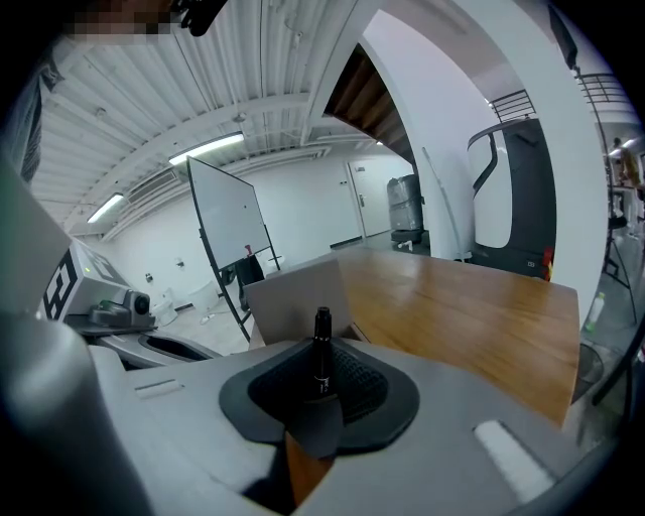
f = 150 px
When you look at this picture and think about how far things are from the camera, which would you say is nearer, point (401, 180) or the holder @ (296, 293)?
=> The holder @ (296, 293)
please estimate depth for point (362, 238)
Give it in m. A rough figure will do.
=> 3.76 meters
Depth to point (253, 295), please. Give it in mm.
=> 111 millimeters
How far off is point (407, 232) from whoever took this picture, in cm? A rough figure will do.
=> 215 centimeters
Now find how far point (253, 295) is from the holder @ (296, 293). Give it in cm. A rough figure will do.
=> 3 centimeters
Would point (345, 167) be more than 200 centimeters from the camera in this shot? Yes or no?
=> Yes
